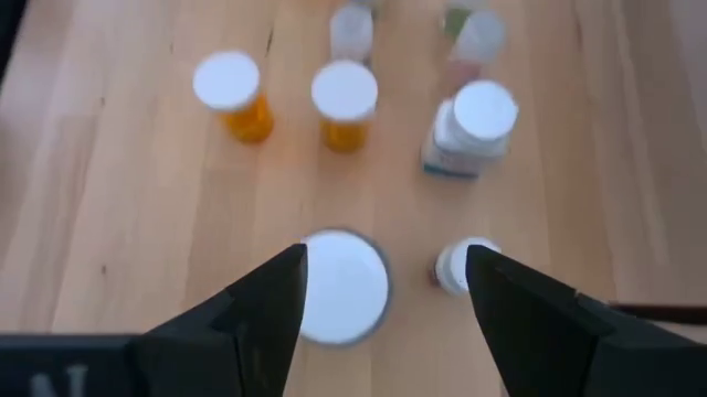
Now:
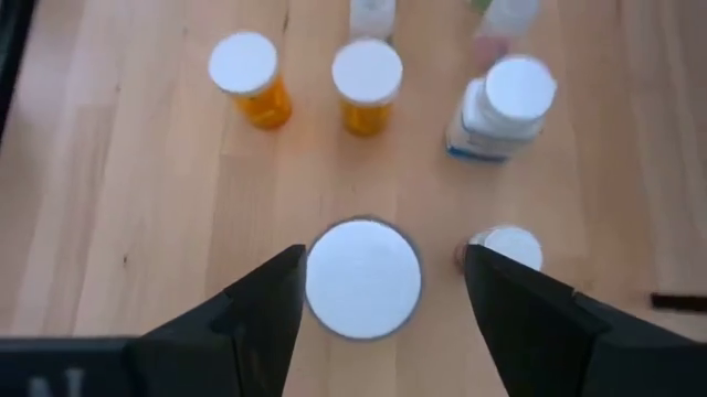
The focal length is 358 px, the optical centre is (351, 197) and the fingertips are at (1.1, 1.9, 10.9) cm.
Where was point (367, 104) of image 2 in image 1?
[345, 122]
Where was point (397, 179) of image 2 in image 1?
[374, 193]
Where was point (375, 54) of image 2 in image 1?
[352, 76]
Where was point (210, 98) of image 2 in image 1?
[194, 112]
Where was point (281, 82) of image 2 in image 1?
[263, 99]
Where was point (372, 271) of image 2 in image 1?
[342, 279]
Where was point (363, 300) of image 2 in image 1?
[334, 306]
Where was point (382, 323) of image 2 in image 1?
[351, 329]
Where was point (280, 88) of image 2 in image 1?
[262, 105]
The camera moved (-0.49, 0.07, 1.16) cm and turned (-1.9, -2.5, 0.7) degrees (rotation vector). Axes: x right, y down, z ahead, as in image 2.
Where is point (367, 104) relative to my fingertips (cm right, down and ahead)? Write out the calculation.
In image 1: (345, 122)
Lens distortion: small
Corrected for the turn = (345, 122) rotated by (1.9, 2.5, -0.7) degrees = (360, 109)
Parallax in x = 360 − 367 = -7 px, too small to triangulate
Depth by eye ≈ 22.1 cm
Right of the camera = (x − centre x) × depth ÷ focal length = (367 − 351) × 22.1 ÷ 358 = 1.0 cm
Down from the camera = (y − centre y) × depth ÷ focal length = (104 − 197) × 22.1 ÷ 358 = -5.7 cm
From the fingertips = (right, down, depth) − fingertips = (1.0, -5.7, 22.1) − (1.1, 1.9, 10.9) = (-0.1, -7.6, 11.2) cm
Would the fingertips close on that exact spot? no
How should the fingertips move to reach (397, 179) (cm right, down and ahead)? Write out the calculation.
In image 1: (374, 193)
Lens distortion: small
Corrected for the turn = (374, 193) rotated by (1.9, 2.5, -0.7) degrees = (390, 181)
Parallax in x = 390 − 397 = -7 px, too small to triangulate
Depth by eye ≈ 27.8 cm
Right of the camera = (x − centre x) × depth ÷ focal length = (397 − 351) × 27.8 ÷ 358 = 3.6 cm
Down from the camera = (y − centre y) × depth ÷ focal length = (179 − 197) × 27.8 ÷ 358 = -1.4 cm
From the fingertips = (right, down, depth) − fingertips = (3.6, -1.4, 27.8) − (1.1, 1.9, 10.9) = (2.5, -3.3, 16.9) cm
Would the fingertips close on that exact spot? no
